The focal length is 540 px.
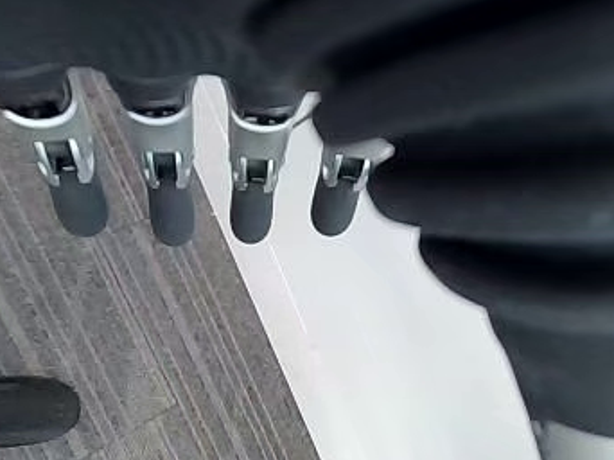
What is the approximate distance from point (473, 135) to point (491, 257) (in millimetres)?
16

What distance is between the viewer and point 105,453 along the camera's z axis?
23.01 inches

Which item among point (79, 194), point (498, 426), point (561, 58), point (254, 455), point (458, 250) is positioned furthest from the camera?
point (254, 455)

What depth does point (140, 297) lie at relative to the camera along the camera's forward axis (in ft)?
2.076

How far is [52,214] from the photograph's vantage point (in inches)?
23.13

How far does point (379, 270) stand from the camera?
53.4 cm

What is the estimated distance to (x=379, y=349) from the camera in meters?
0.590

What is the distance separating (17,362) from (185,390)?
0.620ft

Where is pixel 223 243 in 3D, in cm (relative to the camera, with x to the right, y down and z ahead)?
(-10.8, 1.7, 70.3)

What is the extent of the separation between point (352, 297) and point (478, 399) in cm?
17.1

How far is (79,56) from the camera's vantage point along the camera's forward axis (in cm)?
8.8

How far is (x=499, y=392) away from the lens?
0.465 metres

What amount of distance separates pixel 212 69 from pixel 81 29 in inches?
0.73

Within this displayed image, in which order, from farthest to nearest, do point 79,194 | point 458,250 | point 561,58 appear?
point 79,194
point 458,250
point 561,58

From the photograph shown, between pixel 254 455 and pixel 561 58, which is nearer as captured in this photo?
pixel 561 58

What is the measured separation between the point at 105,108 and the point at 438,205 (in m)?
0.639

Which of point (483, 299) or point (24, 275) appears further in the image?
point (24, 275)

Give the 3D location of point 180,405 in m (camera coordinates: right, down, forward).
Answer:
(-0.154, 0.212, 0.640)

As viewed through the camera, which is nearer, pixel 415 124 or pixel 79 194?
pixel 415 124

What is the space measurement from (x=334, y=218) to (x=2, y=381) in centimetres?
48.6

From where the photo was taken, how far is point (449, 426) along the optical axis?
0.542 meters

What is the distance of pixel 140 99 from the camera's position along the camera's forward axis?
133 millimetres

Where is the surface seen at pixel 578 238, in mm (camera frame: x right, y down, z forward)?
(30, 1, 61)
